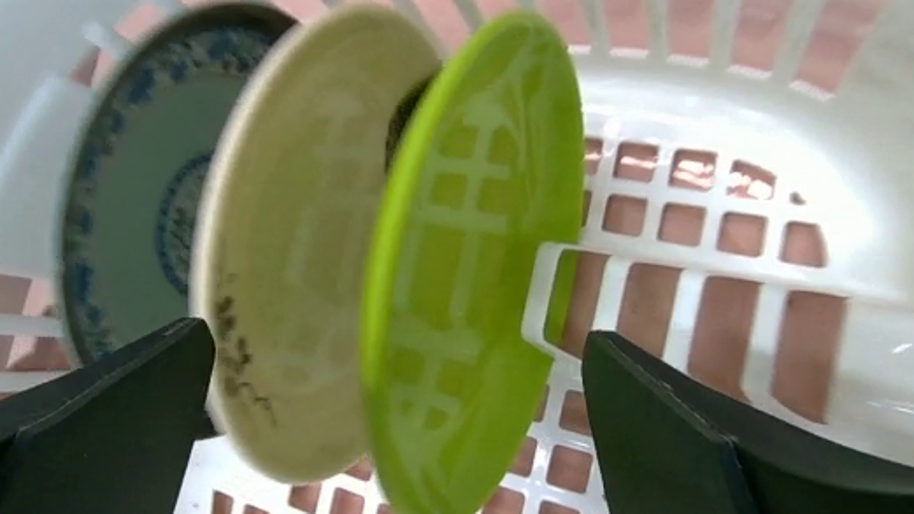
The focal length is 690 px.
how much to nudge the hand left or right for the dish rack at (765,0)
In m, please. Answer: 0.105 metres to the right.
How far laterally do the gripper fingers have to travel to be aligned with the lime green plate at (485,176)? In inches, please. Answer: 0.9 inches to the right.
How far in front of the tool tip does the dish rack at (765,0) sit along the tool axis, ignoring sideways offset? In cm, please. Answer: 10.3 centimetres.
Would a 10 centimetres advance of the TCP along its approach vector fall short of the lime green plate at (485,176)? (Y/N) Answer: N.
